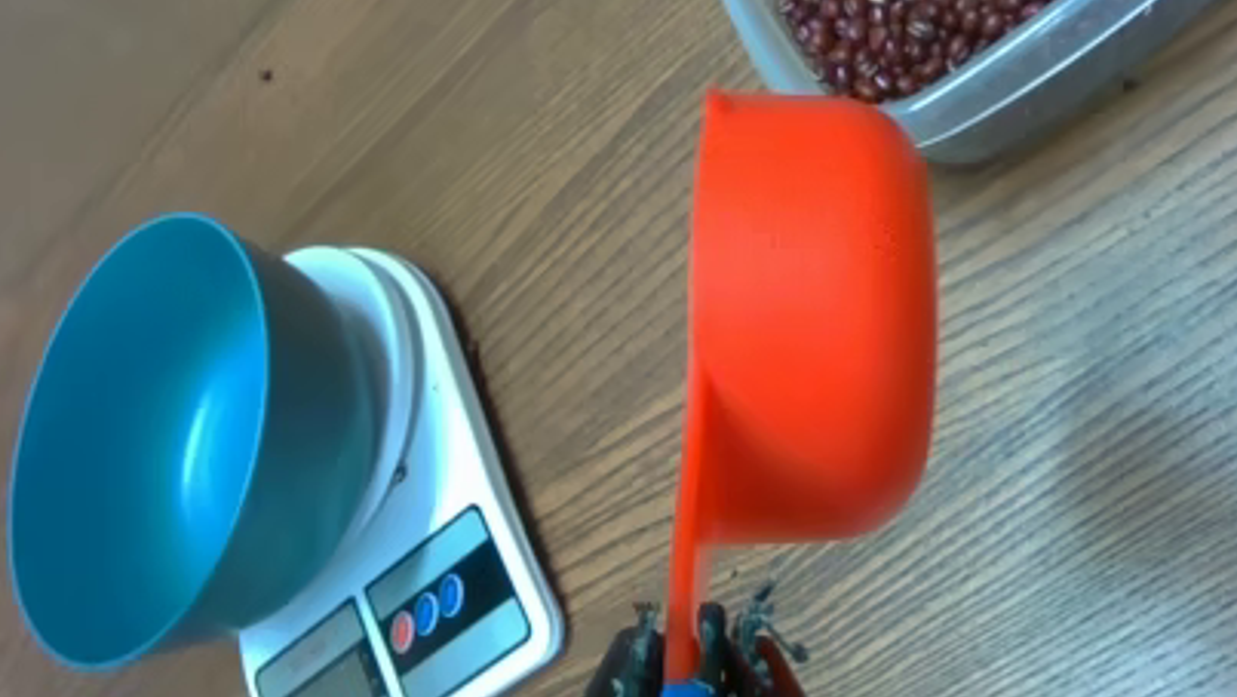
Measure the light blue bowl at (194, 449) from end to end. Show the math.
True size: about 16.0 cm
Opposite edges: (81, 667), (284, 261)
Size in the image = sqrt((284 - 81)^2 + (667 - 261)^2) = 454 px
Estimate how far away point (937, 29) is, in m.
0.28
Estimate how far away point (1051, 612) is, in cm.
27.9
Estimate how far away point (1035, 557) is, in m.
0.29
